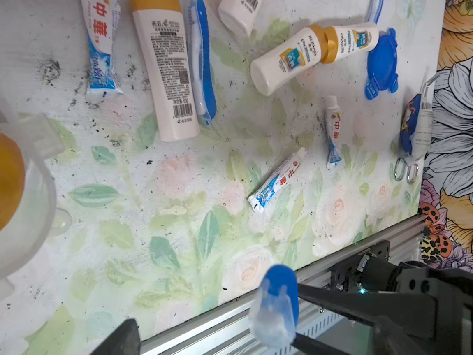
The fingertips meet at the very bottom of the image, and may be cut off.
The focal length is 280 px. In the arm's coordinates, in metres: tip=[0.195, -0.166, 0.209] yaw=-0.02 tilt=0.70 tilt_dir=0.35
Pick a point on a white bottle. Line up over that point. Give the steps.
White bottle: at (163, 64)
Spot straight below the gripper: (121, 195)
Offset right in the image: about 0.039 m
Offset up in the image: about 0.105 m
Image right, in the arm's axes = (cos(yaw), sin(yaw)) = (cos(-0.02), sin(-0.02)) = (1.000, -0.020)
Image up, in the arm's axes = (-sin(yaw), cos(yaw)) = (0.020, 1.000)
Move = offset right * image right + offset up * image up = 0.039 * (1.000, -0.020) + 0.105 * (0.020, 1.000) = (0.041, 0.104) m
Target = tip + move = (0.195, -0.166) + (0.041, 0.104) = (0.236, -0.062) m
Length of the move = sqrt(0.041^2 + 0.104^2) = 0.112 m
Lined up to begin with (within 0.02 m)? 0.112 >= 0.02, so no
